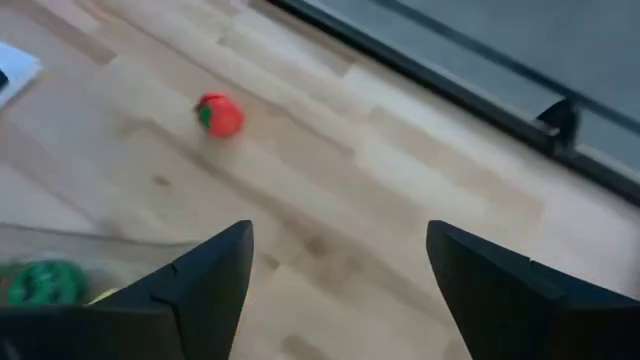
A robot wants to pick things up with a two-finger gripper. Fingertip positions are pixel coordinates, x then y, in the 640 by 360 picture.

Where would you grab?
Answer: [[193, 131], [250, 111]]

